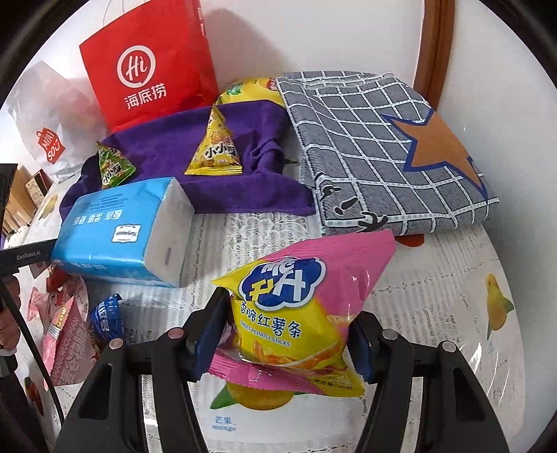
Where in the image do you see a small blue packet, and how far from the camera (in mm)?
[106, 317], 126 mm

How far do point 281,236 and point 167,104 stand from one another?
12.48 inches

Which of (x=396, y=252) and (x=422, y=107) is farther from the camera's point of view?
(x=422, y=107)

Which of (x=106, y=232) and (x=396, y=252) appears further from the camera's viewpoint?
(x=396, y=252)

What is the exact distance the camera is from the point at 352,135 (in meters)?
0.236

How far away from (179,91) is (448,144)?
16.78 inches

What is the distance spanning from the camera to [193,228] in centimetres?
20.1

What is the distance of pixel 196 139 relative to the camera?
29.1 centimetres

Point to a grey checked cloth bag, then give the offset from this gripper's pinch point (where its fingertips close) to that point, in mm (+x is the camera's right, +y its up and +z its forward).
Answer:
(383, 150), offset (122, 143, 98)

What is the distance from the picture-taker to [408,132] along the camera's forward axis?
0.819ft

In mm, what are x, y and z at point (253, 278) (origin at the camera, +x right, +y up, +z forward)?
(-13, -19, 96)

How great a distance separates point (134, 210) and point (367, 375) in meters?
0.181

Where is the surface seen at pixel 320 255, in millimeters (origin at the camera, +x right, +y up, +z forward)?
(17, -9, 98)

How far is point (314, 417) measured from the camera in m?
0.107

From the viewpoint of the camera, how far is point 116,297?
0.139 meters

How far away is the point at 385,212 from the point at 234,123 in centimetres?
26.7

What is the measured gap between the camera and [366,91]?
0.940 ft

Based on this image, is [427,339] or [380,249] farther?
[427,339]

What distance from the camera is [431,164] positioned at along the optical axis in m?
0.213
